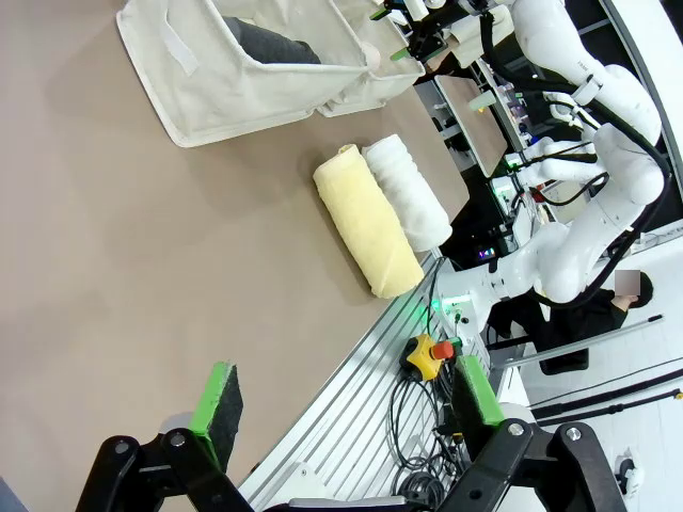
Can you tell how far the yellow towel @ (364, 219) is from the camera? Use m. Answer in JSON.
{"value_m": 0.517}
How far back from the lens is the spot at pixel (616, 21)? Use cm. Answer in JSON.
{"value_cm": 278.5}
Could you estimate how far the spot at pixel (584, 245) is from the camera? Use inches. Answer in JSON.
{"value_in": 29.9}
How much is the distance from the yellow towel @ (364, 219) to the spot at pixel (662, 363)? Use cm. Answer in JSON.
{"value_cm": 283.9}
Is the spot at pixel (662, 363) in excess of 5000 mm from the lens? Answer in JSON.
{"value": false}
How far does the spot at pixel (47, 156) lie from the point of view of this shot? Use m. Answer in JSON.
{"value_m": 0.265}
